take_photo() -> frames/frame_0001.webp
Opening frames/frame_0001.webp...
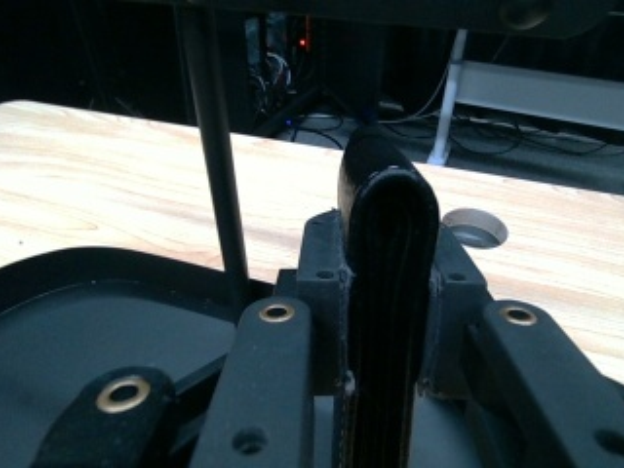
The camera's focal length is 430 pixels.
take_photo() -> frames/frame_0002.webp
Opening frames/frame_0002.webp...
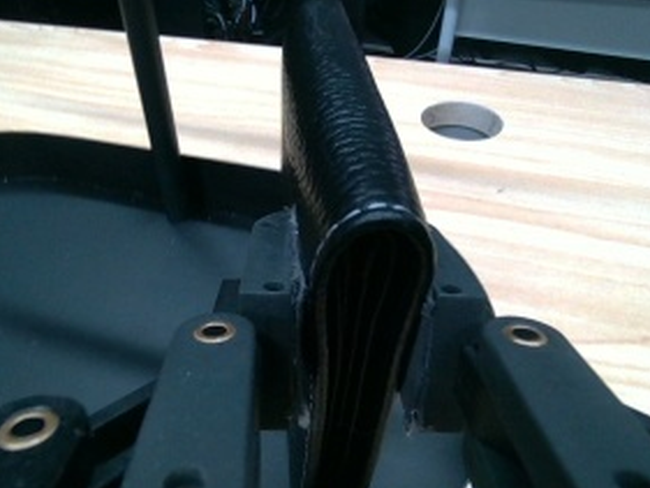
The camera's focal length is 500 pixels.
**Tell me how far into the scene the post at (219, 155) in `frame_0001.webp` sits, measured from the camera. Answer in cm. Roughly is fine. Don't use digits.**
Eighteen centimetres.

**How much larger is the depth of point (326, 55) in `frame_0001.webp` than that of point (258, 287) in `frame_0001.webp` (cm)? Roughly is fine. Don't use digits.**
One hundred fifty centimetres.

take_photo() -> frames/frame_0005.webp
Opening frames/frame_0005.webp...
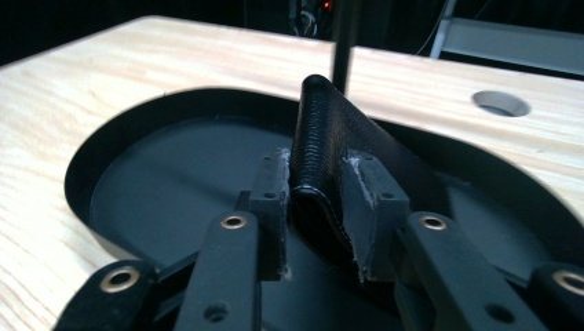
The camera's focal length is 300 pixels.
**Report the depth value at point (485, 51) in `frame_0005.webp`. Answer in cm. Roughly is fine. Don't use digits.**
One hundred thirty-five centimetres.

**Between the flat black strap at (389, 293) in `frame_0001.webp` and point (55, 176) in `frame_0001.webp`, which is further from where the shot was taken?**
Point (55, 176) in `frame_0001.webp`.

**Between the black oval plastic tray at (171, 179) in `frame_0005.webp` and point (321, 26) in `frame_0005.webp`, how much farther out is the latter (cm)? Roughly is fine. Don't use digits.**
One hundred fifty-six centimetres.

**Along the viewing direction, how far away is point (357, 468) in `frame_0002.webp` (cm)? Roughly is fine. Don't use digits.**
Nine centimetres.

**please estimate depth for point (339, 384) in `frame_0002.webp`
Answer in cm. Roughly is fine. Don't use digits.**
Nine centimetres.

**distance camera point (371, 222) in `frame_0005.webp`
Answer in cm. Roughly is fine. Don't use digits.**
Eight centimetres.

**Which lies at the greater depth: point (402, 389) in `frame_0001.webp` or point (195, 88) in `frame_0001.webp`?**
Point (195, 88) in `frame_0001.webp`.

